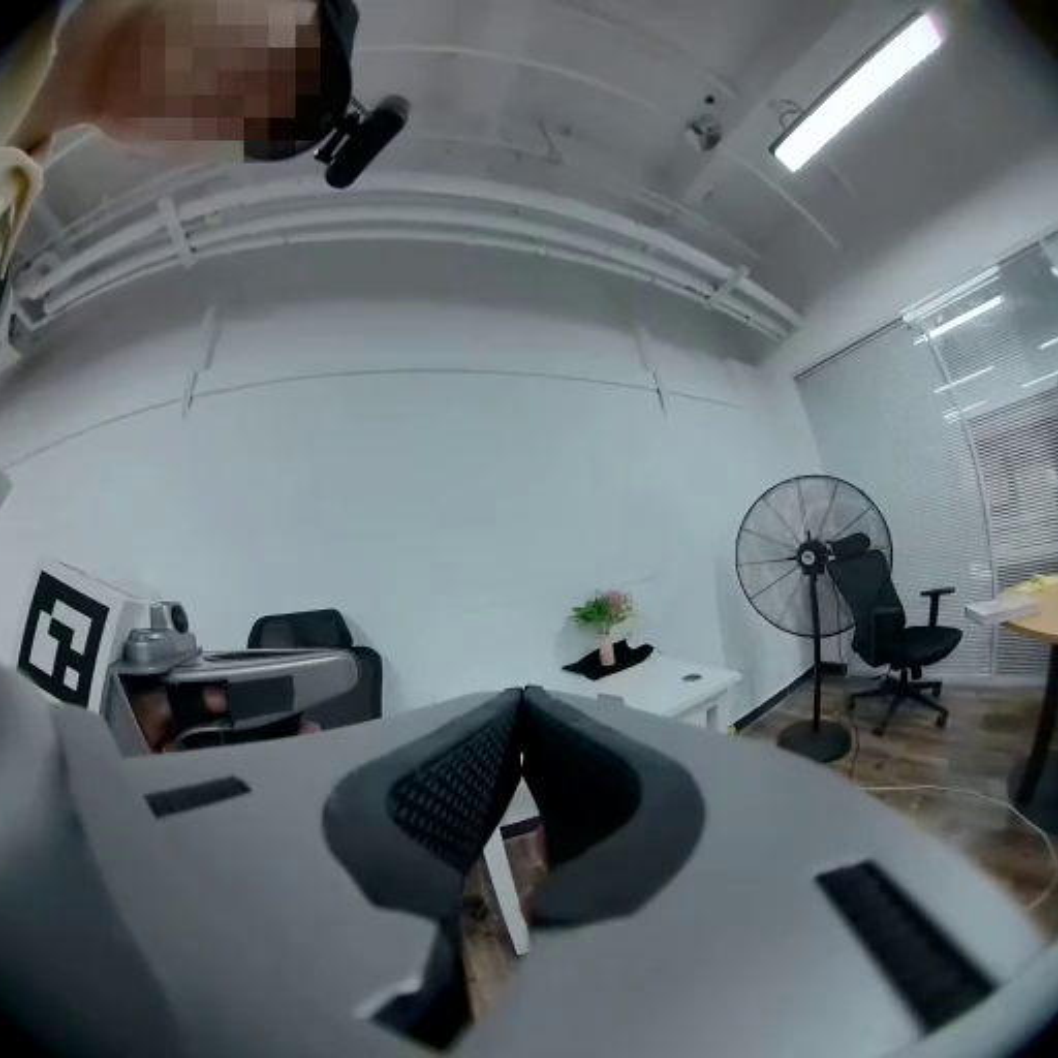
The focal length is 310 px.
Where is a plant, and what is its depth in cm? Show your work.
Location: (604, 612)
Opposite edges: (582, 626), (628, 595)
Apparent span = √((628 - 582)² + (626 - 595)²) = 55 px
True span ≈ 22.3 cm
Depth = focal length · true span / apparent span = 310 · 22.3 / 55 = 125.7 cm
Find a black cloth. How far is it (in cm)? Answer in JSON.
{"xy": [592, 666], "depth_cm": 116.6}
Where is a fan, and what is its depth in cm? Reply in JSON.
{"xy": [815, 519], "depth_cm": 116.5}
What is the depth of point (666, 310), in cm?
194.2
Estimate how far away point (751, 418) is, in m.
2.015
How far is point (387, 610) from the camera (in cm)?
107.8
